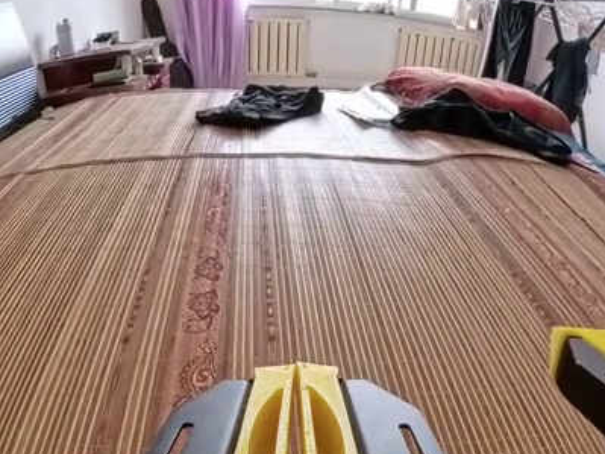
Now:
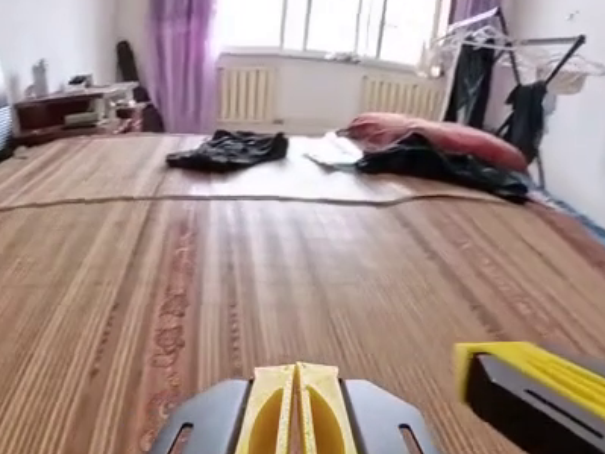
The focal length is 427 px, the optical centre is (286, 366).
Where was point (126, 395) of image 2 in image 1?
[159, 363]
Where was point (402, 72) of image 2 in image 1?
[439, 24]
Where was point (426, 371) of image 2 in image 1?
[465, 341]
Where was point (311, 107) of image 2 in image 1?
[345, 59]
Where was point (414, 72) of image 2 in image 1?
[452, 24]
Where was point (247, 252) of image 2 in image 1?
[282, 212]
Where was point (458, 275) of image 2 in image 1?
[499, 240]
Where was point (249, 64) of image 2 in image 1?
[280, 16]
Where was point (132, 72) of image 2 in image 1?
[159, 26]
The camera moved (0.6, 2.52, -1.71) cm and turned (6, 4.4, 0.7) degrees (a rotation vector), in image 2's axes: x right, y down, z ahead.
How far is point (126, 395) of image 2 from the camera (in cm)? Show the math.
Same point in image 1: (159, 363)
Lens distortion: too large to triangulate
Estimated depth ~ 82.6 cm
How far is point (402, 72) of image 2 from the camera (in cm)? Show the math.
Same point in image 1: (439, 24)
Lens distortion: too large to triangulate
Estimated depth ~ 611.7 cm
